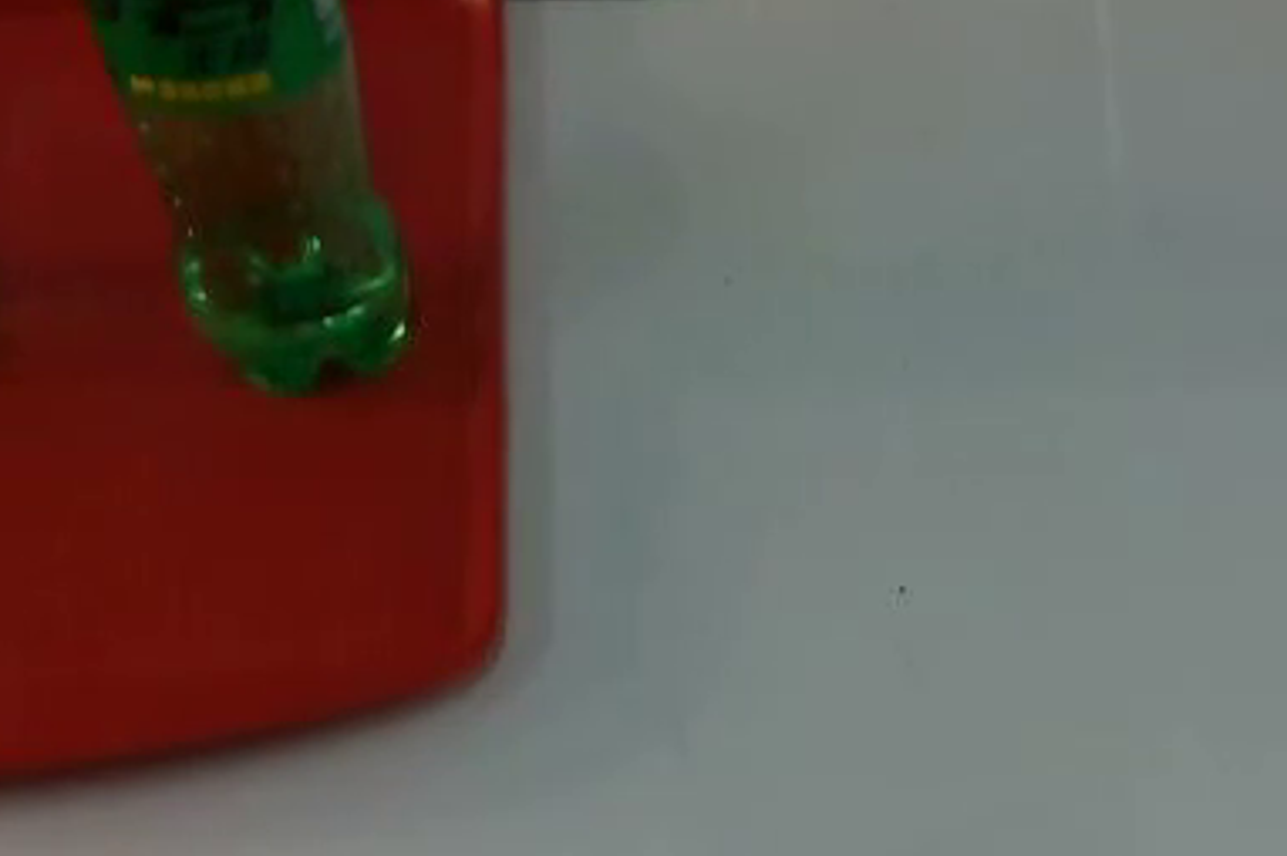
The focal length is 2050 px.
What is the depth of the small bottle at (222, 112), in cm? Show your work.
Physical size ≈ 5.5 cm
Edges: (140, 132), (356, 80)
Apparent size = √((356 - 140)² + (132 - 80)²) = 222 px
Distance from the camera = focal length × physical size / apparent size = 2050 × 5.5 / 222 = 50.8 cm
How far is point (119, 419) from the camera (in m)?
0.572
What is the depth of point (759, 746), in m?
0.496
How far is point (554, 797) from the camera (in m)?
0.487
